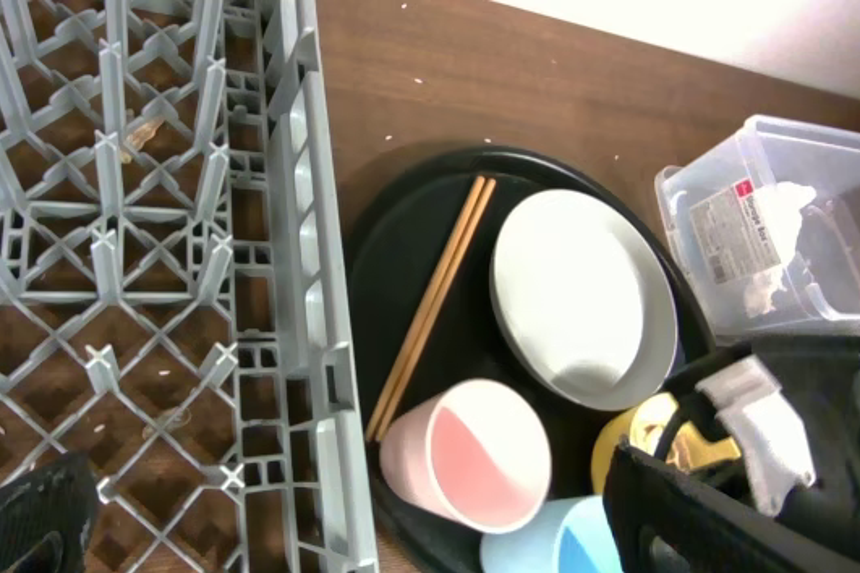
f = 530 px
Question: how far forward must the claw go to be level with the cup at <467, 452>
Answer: 16.6 centimetres

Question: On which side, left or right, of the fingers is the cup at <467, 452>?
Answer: right

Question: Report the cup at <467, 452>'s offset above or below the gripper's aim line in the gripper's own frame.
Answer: 14.9 centimetres down

